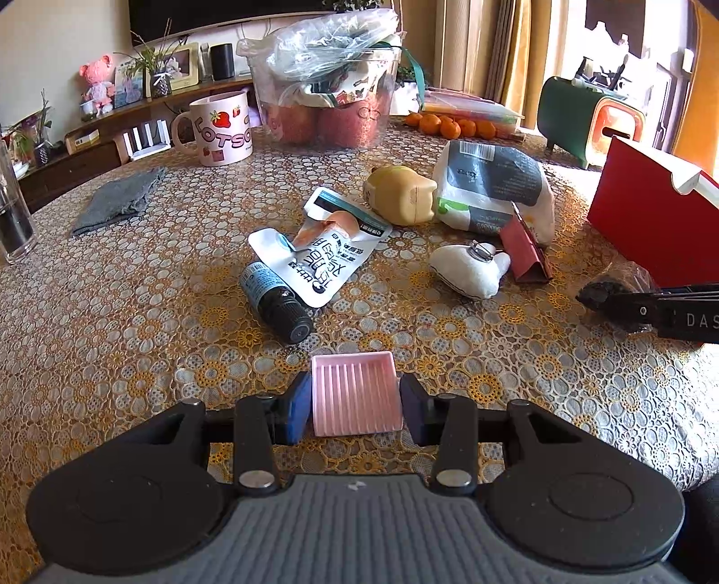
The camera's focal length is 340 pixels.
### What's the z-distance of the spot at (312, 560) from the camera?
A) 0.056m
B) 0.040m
B

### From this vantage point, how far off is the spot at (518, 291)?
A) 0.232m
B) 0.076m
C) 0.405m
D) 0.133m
A

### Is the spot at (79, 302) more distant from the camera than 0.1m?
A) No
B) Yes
B

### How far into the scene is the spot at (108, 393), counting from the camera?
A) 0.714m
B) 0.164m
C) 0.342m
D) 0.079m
B

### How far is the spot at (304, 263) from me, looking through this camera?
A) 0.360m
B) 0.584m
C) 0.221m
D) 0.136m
C

